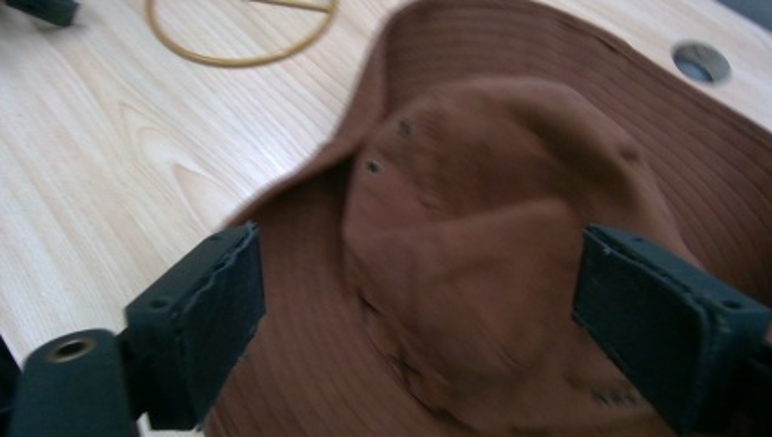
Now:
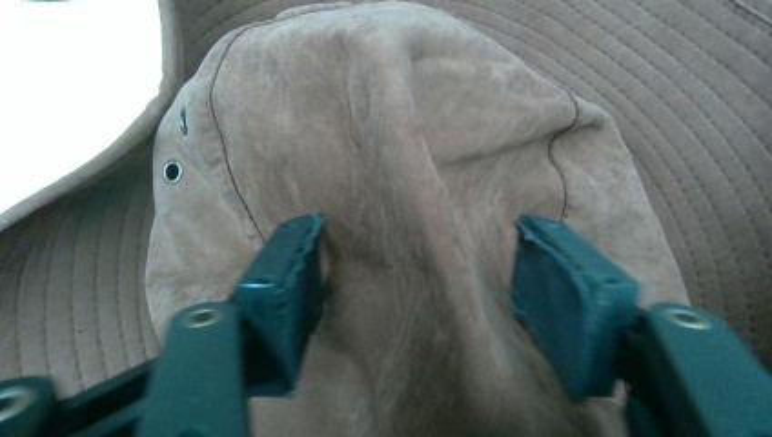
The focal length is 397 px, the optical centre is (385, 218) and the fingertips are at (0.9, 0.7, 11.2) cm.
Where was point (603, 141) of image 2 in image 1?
[640, 167]
